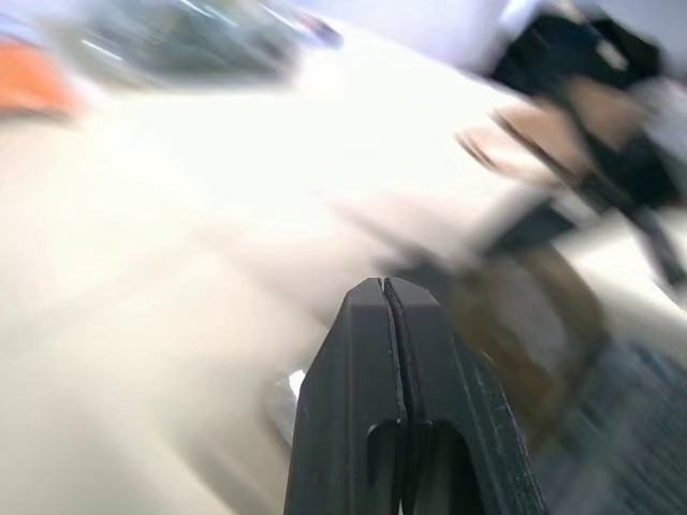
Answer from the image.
From the camera's viewpoint, is point (653, 383) closer in than point (232, 462)? Reply YES or NO. NO.
Can you tell how much farther the camera is from point (257, 292) than from point (428, 333), in cm? 15.2 cm.
Report the depth value at point (30, 54). (Unit: cm) 30.4 cm.
Point (30, 54) is how far from point (310, 325), in cm? 29.3 cm.
How far is point (353, 323) from where the picture was taken, in cm? 7.2 cm.
Compute the depth of point (310, 325) in camera coordinates. (Unit: cm) 21.2 cm.
